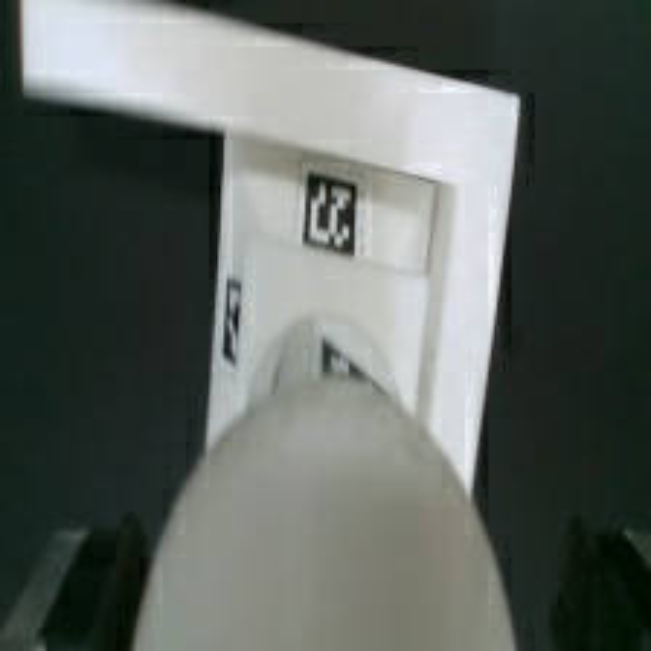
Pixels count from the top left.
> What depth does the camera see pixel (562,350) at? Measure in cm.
About 21.2 centimeters.
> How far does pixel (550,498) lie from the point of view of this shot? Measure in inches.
About 8.7 inches.
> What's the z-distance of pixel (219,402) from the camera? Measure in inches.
About 7.5 inches.
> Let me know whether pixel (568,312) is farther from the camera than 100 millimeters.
Yes.
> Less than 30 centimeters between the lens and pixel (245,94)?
Yes.
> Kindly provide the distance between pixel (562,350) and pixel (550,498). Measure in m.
About 0.041 meters.
